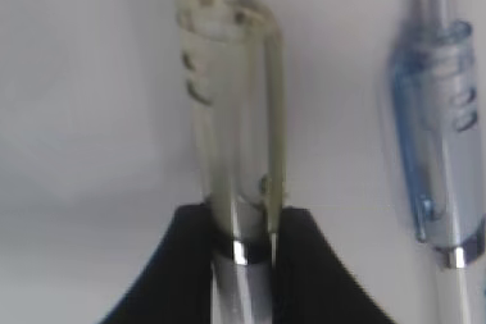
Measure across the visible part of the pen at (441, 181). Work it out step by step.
Physical size ≈ 1.5 cm
Endpoints: (407, 184), (481, 178)
Size in pixels = √((481 - 407)² + (184 - 178)²) = 74 px
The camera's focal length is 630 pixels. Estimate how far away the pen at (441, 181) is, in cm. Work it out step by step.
Distance from the camera = focal length · physical size / size in pixels = 630 · 1.5 / 74 = 12.8 cm
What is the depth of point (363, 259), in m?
0.145
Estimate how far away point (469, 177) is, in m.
0.130
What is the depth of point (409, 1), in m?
0.122
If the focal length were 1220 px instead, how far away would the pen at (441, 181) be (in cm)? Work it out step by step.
Distance from the camera = focal length · physical size / size in pixels = 1220 · 1.5 / 74 = 24.7 cm
